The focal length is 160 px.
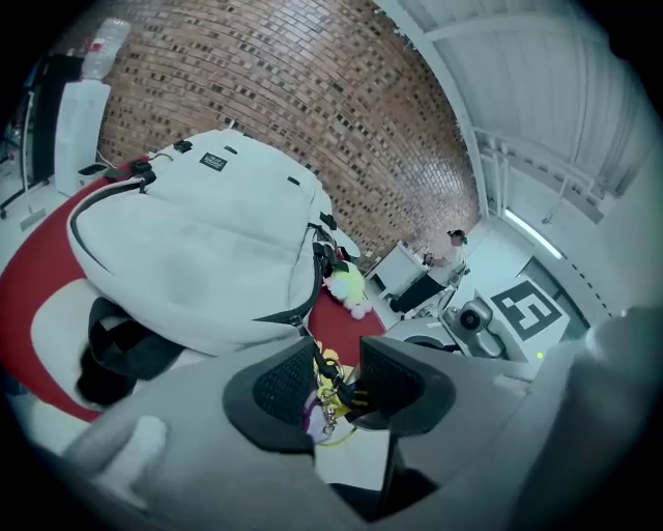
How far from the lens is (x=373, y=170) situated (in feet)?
4.560

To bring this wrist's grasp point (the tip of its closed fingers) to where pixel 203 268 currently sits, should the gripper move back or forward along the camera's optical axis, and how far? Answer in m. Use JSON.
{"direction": "forward", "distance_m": 0.021}

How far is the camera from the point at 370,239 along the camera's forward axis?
6.628 ft

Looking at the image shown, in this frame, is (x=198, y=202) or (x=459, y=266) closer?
(x=198, y=202)

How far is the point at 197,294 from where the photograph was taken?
11.7 centimetres

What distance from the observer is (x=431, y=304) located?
2701mm

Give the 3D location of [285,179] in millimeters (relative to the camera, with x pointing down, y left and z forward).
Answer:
(-176, 104, 311)

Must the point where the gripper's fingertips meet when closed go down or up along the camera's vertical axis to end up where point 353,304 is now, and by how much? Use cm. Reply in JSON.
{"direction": "down", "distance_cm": 3.3}

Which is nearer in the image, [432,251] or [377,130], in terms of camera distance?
[377,130]

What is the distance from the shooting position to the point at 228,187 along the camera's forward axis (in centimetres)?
21.1

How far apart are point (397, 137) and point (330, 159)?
2.279 feet

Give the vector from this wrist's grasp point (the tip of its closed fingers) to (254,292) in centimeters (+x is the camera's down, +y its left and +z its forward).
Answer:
(-1.9, 9.2, 4.5)

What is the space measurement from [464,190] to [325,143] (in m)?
2.274

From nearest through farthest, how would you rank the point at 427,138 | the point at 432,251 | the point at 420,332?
the point at 420,332 → the point at 427,138 → the point at 432,251

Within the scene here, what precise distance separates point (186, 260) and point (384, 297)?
7.970 feet

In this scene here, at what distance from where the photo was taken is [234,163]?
0.241 m

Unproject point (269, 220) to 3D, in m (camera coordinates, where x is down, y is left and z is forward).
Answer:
(-0.061, 0.095, 0.222)

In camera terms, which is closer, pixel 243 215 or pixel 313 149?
pixel 243 215

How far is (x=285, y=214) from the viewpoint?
0.249 metres

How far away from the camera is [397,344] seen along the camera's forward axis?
76mm

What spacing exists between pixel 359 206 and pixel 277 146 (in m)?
0.998

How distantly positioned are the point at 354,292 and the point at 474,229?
3878 millimetres

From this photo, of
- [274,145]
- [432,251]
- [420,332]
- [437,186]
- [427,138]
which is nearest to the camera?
[420,332]

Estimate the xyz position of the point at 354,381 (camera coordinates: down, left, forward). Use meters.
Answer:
(0.087, -0.016, 0.097)

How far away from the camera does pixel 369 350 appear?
0.085 meters

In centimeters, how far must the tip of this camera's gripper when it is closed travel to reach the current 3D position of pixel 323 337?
12.8

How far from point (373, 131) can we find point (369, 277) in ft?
6.493
